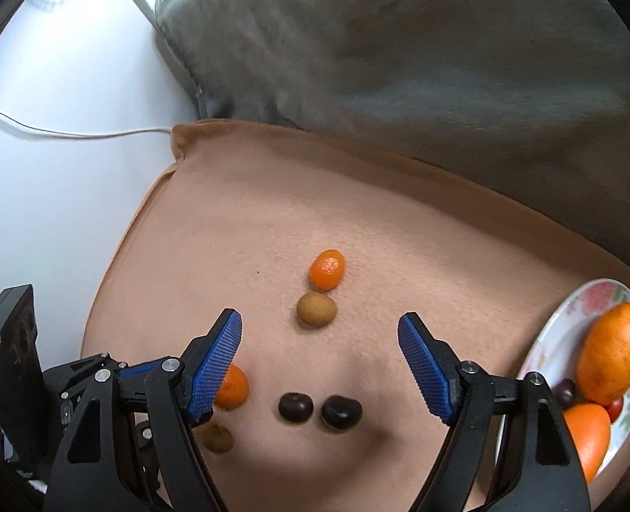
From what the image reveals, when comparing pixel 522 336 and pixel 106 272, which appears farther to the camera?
pixel 106 272

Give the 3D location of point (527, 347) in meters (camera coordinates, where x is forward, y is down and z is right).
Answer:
(0.125, 0.065, 0.148)

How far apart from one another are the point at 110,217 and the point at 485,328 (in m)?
0.412

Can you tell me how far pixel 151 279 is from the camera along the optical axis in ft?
0.814

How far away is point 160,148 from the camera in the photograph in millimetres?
274

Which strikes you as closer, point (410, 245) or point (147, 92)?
point (410, 245)

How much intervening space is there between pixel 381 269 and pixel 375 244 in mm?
20

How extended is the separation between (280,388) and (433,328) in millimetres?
118

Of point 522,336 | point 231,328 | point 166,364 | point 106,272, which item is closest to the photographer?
point 166,364

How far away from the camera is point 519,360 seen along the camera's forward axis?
0.406ft

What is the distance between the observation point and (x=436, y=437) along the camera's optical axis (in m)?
0.126

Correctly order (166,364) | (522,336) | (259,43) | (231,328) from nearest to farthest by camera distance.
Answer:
(166,364) → (231,328) → (522,336) → (259,43)

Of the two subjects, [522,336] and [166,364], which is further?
[522,336]

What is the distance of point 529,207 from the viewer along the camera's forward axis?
13.3 centimetres

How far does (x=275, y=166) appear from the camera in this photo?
241 mm

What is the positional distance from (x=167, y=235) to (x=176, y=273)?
0.179 feet

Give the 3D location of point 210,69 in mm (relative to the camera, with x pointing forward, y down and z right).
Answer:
(210, -205, -116)

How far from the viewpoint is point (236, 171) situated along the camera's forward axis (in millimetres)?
257

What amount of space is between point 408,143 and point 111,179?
328 millimetres

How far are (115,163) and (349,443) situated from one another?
0.375m

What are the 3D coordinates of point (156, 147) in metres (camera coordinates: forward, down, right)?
(0.268, -0.141, -0.210)

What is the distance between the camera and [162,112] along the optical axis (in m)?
0.249

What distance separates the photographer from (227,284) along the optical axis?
21.6 centimetres
